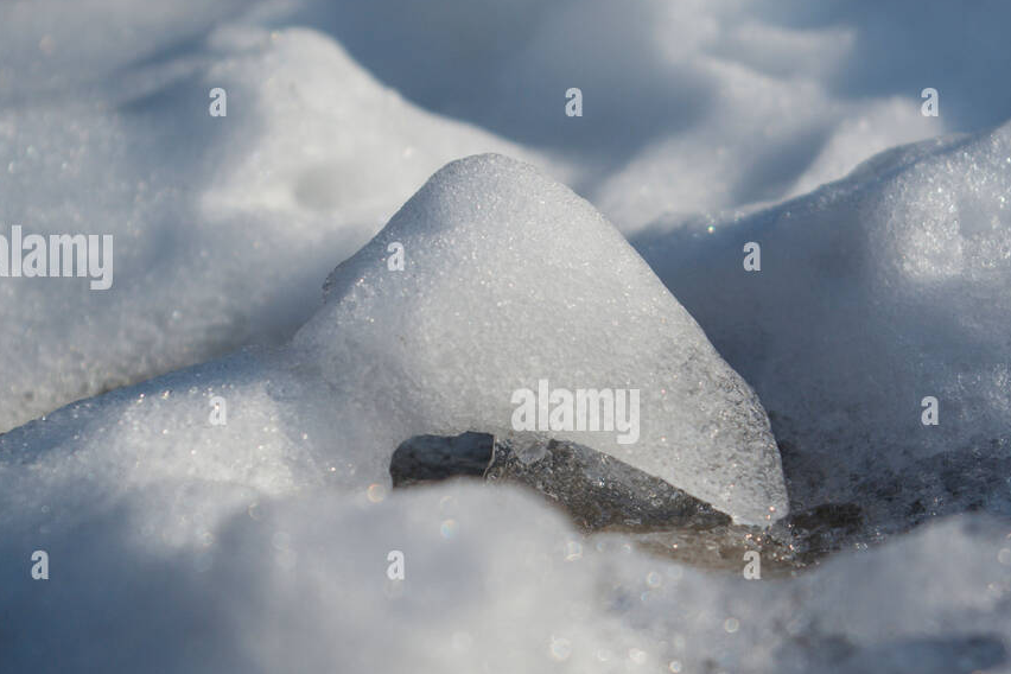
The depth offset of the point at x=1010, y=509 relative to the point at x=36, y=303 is -92 millimeters.
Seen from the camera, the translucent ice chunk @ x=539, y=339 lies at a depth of 475 millimeters.
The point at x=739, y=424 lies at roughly 486 millimeters from the camera.
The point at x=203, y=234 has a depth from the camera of 564 millimeters.
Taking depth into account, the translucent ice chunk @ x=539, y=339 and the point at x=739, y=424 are 63 millimeters apart.
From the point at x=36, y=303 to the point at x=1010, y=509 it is 313 millimeters.
